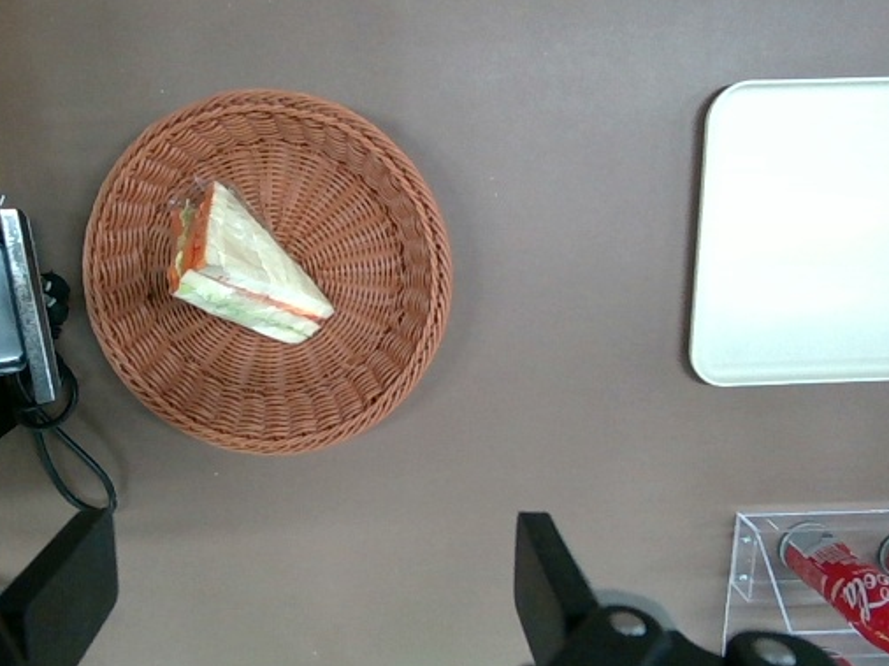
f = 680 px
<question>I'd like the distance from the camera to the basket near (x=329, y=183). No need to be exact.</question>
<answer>22 inches, roughly.</answer>
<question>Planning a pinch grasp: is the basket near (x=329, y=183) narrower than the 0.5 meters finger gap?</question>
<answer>Yes</answer>
